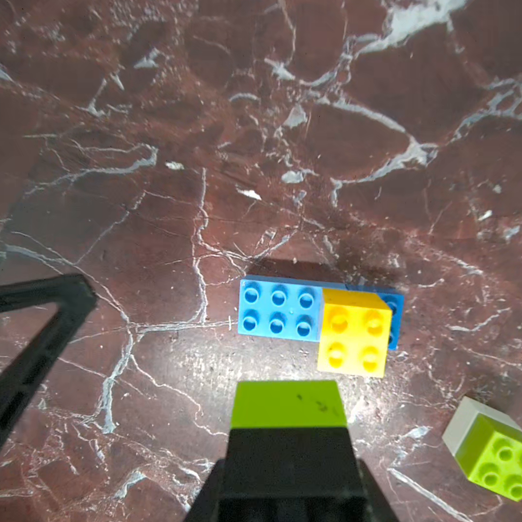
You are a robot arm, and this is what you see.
Distance of the clamped lime-green brick seen at column 289, row 405 from the gripper fingertips? Measure in inches.
It's 0.8 in.
How far do I shift left or right to line up with the white brick seen at column 458, row 428? Measure in inches.
Around 4.3 in to the right.
Tell me the distance from the camera to the white brick seen at column 458, row 428. Measure in inches.
8.3 in from the camera.
